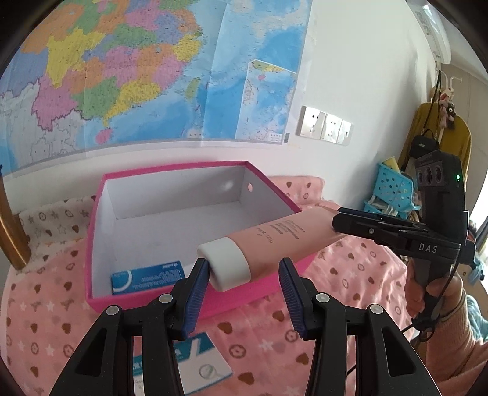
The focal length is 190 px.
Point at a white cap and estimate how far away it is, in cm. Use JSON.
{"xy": [229, 267], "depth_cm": 11.7}
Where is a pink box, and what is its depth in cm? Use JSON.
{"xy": [151, 216], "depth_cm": 33.8}
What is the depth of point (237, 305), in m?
0.229
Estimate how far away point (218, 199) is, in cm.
39.9
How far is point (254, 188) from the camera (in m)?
0.367
